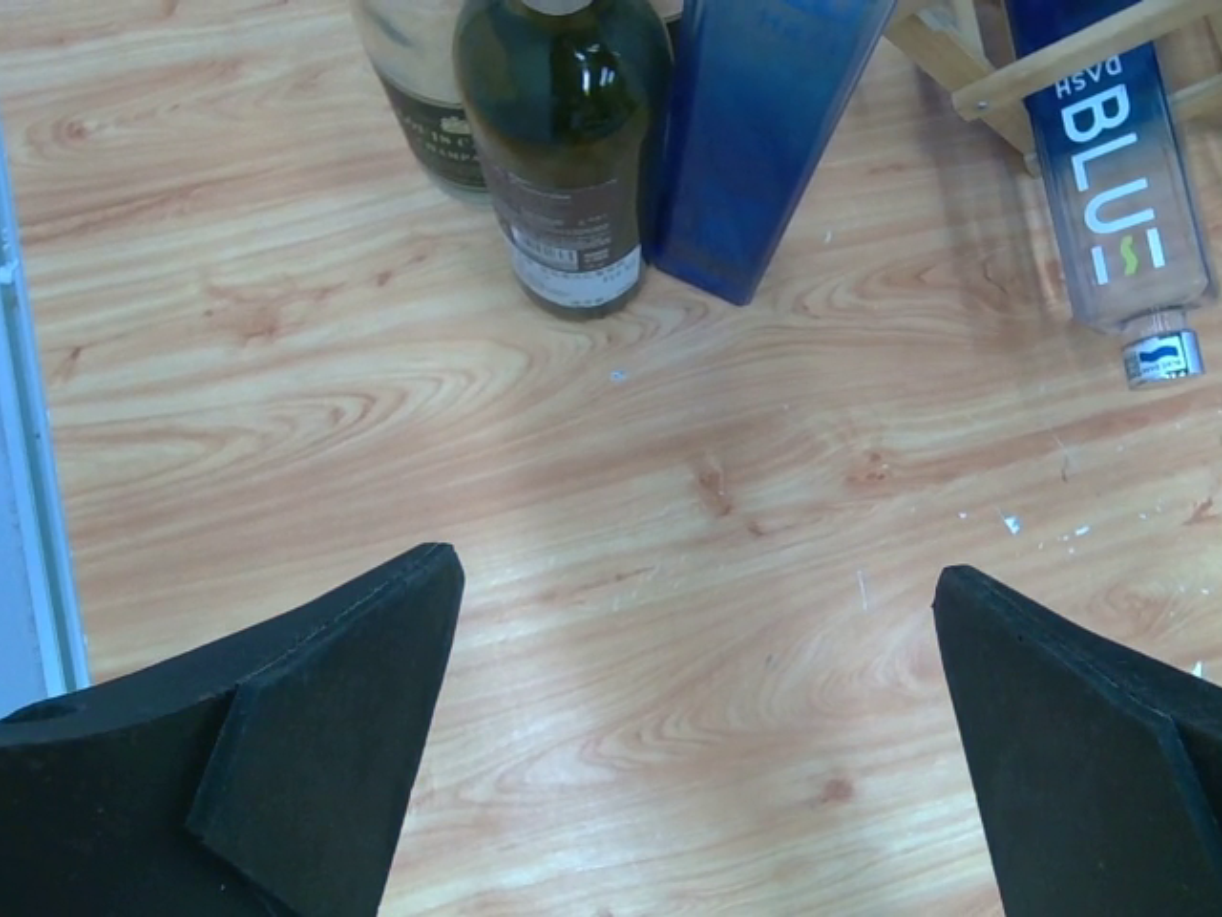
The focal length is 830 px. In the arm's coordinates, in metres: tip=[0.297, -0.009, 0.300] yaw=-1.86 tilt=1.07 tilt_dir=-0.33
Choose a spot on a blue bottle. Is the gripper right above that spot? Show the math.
Blue bottle: pixel (770, 52)
Spot straight below the gripper: (652, 608)
Error right in the picture: about 0.027 m
Error up in the picture: about 0.174 m
Picture right, in the arm's axes = (cos(yaw), sin(yaw)) = (cos(-1.86), sin(-1.86)) = (-0.285, -0.958)
Picture up, in the arm's axes = (-sin(yaw), cos(yaw)) = (0.958, -0.285)
Move = error right * picture right + error up * picture up = 0.027 * (-0.285, -0.958) + 0.174 * (0.958, -0.285) = (0.159, -0.075) m
Goal = tip + move = (0.297, -0.009) + (0.159, -0.075) = (0.456, -0.084) m
Length of the move = sqrt(0.159^2 + (-0.075)^2) = 0.176 m
Lined up (within 0.02 m)? 0.176 >= 0.02, so no
